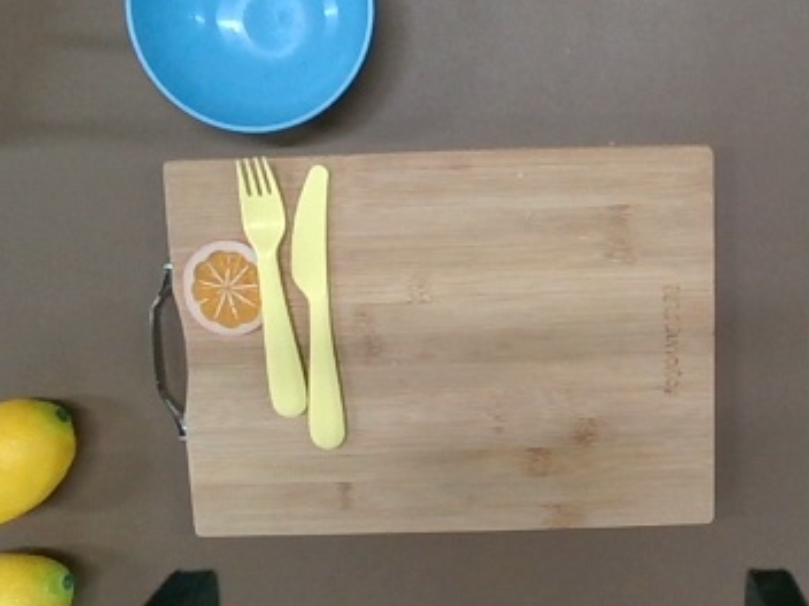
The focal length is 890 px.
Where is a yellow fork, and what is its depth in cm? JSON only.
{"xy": [265, 221], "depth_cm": 53.2}
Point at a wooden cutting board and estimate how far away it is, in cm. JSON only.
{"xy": [525, 290], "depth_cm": 54.3}
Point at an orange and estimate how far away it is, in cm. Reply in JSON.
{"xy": [219, 278], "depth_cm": 53.8}
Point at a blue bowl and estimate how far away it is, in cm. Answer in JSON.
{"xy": [249, 1], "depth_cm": 52.0}
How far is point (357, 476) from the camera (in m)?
0.559
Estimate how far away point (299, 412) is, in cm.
54.7
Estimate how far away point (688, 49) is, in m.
0.538
